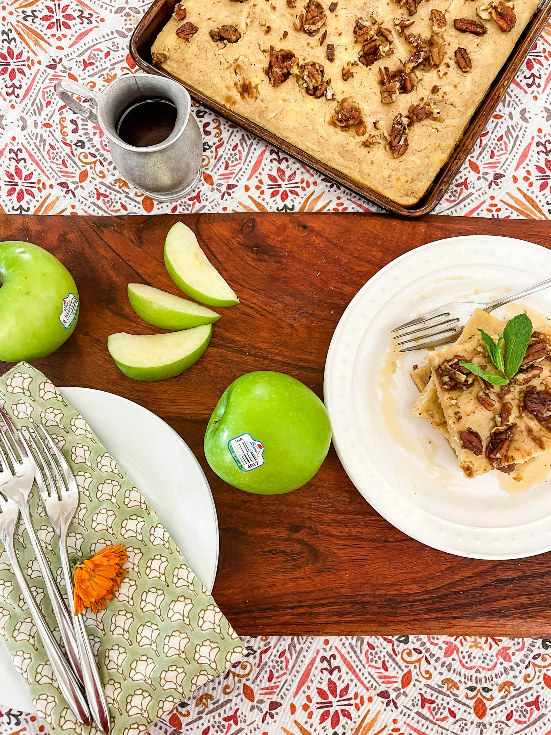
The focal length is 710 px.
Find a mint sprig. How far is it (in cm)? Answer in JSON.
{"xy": [511, 350], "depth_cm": 43.8}
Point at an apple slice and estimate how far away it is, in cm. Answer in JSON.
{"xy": [159, 352], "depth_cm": 47.3}
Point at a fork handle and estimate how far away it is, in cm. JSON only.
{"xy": [54, 595], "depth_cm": 43.4}
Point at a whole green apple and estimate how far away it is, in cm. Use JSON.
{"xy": [267, 433], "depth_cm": 41.8}
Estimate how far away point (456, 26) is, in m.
0.49
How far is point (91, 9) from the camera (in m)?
0.54
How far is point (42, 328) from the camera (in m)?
0.45
